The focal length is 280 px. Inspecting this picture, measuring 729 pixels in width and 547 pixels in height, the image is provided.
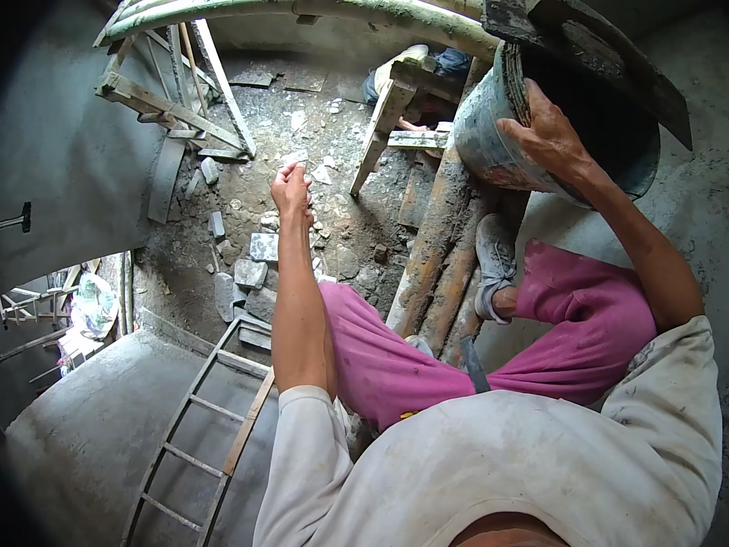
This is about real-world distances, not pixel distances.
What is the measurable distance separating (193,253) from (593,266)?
9.045 feet

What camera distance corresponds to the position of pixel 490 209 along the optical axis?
62.8 centimetres

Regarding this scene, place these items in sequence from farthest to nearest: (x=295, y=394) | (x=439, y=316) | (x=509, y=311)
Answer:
(x=439, y=316) → (x=509, y=311) → (x=295, y=394)

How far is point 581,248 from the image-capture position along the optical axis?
2.400 feet

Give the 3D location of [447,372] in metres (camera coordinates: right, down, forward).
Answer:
(0.126, 0.153, 0.400)

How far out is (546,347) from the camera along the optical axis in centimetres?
33.3

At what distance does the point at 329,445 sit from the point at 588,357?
12.38 inches

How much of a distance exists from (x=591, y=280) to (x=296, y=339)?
0.385 meters

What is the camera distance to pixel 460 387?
0.376 metres

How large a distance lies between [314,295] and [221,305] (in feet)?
7.132

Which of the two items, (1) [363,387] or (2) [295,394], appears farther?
(1) [363,387]

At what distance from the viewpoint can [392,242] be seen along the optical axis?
6.896 feet

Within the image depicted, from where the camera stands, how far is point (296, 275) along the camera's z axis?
367mm

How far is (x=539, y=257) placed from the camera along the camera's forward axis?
42.9cm

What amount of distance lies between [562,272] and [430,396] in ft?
0.905

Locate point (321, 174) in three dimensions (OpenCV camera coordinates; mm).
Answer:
(-336, -752, 2038)

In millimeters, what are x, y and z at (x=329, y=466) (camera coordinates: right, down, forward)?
(-40, 192, 230)

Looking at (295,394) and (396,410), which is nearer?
(295,394)

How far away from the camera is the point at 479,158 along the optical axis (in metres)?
0.490

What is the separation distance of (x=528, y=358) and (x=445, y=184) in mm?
431

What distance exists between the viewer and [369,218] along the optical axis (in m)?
2.099

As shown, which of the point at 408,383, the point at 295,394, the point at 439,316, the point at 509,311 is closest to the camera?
the point at 295,394

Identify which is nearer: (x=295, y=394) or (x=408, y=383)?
(x=295, y=394)
